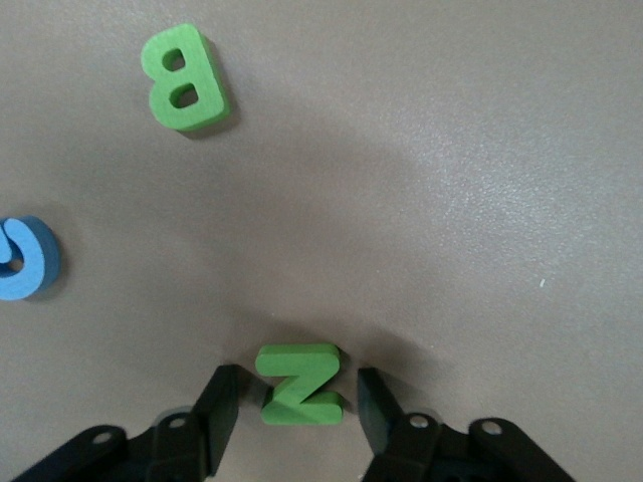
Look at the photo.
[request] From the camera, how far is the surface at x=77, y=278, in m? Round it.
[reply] It's roughly 0.15 metres from the lens.
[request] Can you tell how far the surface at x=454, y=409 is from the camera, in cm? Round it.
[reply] Around 15 centimetres.
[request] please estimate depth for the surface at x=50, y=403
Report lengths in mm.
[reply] The depth is 162 millimetres.
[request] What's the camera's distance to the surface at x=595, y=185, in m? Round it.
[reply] The surface at x=595, y=185 sits about 0.13 metres away.
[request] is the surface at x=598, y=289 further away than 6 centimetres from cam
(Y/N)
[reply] Y
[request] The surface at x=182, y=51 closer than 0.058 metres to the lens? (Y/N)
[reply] N
